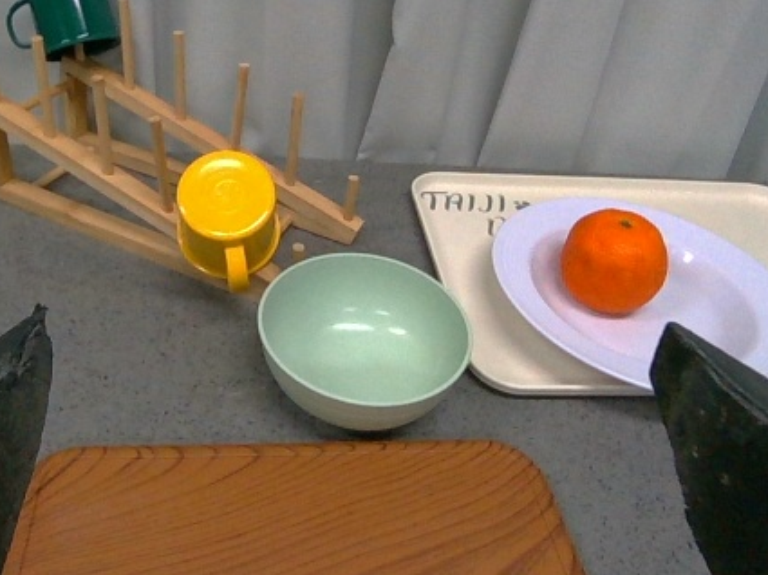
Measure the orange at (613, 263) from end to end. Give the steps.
True span ≈ 7.9 cm
Edge pixels: (593, 310), (636, 214)
Span in the image = √((636 - 593)² + (310 - 214)²) = 105 px
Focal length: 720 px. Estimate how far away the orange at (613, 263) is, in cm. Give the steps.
Distance from the camera = focal length · true span / span in the image = 720 · 7.9 / 105 = 54.2 cm
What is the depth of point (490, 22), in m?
0.681
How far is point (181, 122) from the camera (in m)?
0.648
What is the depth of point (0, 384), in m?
0.082
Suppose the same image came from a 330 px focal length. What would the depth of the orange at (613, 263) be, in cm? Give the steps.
Distance from the camera = focal length · true span / span in the image = 330 · 7.9 / 105 = 24.8 cm
